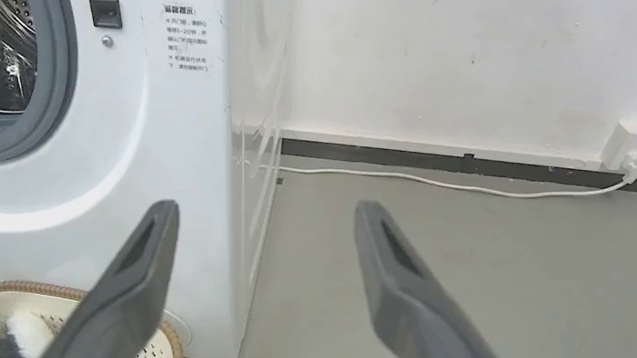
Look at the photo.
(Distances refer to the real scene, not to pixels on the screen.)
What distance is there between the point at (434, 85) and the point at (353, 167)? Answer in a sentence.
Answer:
The real-world distance between the point at (434, 85) and the point at (353, 167) is approximately 23.2 centimetres.
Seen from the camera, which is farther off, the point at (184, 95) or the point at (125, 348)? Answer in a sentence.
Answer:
Comparing how far the point at (184, 95) and the point at (125, 348) are from the camera, the farther is the point at (184, 95).
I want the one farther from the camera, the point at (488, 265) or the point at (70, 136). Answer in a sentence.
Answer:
Ranking the point at (488, 265) and the point at (70, 136) by depth, the farther comes out as the point at (488, 265).
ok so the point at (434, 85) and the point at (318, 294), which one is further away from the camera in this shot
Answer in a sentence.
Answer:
Of the pair the point at (434, 85) and the point at (318, 294), the one farther out is the point at (434, 85).
